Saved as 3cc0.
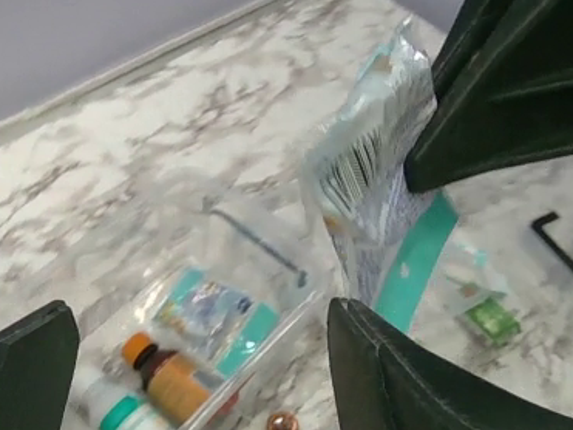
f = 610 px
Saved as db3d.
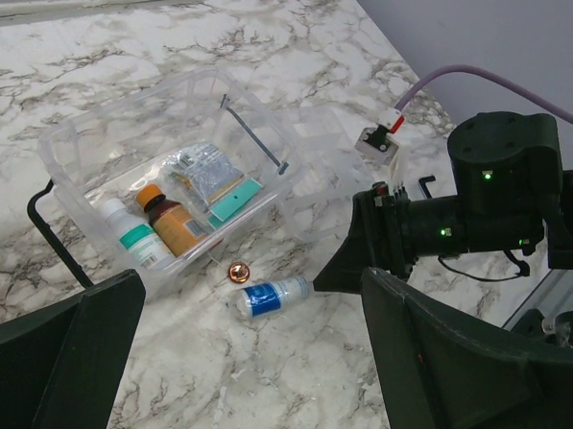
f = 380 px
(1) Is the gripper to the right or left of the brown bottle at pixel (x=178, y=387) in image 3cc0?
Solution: right
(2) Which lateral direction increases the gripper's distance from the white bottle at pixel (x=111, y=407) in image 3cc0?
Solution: right
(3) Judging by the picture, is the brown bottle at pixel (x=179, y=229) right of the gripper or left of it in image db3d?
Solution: left
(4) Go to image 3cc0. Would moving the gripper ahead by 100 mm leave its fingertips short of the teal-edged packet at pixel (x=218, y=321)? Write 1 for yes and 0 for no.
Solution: 1
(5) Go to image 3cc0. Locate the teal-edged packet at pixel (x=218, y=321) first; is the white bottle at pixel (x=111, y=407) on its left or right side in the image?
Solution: left
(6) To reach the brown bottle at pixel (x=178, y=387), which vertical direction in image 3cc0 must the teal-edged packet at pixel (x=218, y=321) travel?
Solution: down
